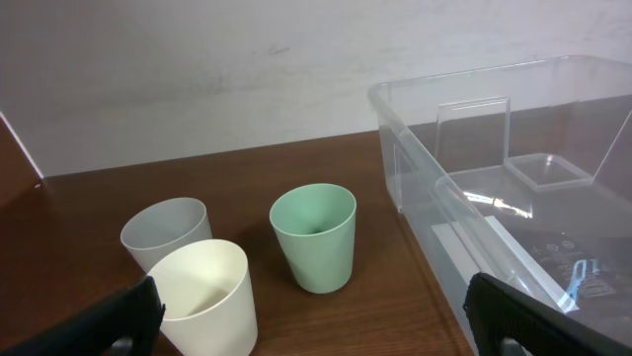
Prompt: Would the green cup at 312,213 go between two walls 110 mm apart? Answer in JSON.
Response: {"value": true}

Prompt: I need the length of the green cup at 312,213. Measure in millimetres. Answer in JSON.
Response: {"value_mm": 101}

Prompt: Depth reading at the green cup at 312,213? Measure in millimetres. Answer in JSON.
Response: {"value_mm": 327}

